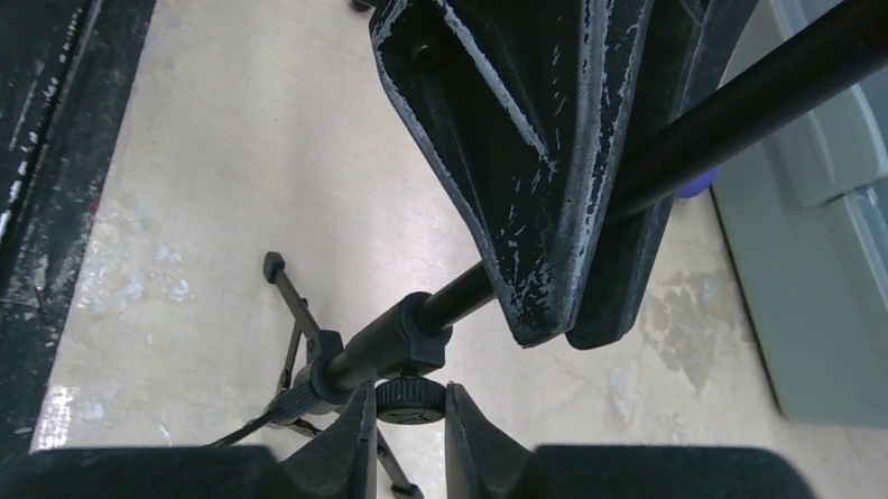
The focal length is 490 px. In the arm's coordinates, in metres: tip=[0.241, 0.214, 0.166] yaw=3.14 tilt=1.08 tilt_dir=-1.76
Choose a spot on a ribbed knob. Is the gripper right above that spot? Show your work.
Ribbed knob: pixel (409, 404)
Where the gripper would land: (328, 415)
Gap right in the picture ≈ -0.008 m (measured parallel to the ground, though from here the point appears right of the landing spot)
Gap up in the picture ≈ -0.003 m
Picture right, in the arm's axes = (cos(yaw), sin(yaw)) = (cos(3.14), sin(3.14)) = (-1.000, 0.002)
Picture up, in the arm's axes = (-sin(yaw), cos(yaw)) = (-0.002, -1.000)
Move = gap right × picture right + gap up × picture up = -0.008 × (-1.000, 0.002) + (-0.003) × (-0.002, -1.000) = (0.008, 0.003) m
Goal = tip + move = (0.241, 0.214) + (0.008, 0.003) = (0.249, 0.217) m
Distance to move = √(0.008² + 0.003²) = 0.009 m
Lined up (within 0.02 m)? 0.009 < 0.02, so yes
